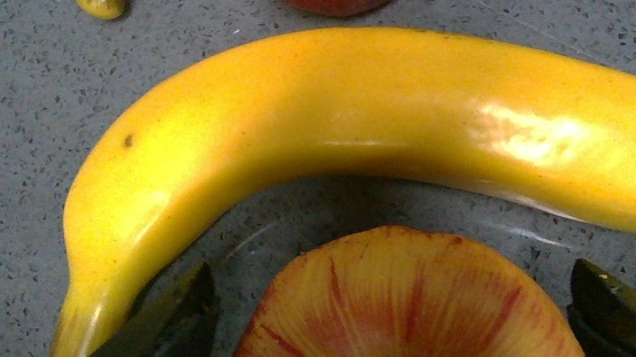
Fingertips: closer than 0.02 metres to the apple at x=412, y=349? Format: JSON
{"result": false}

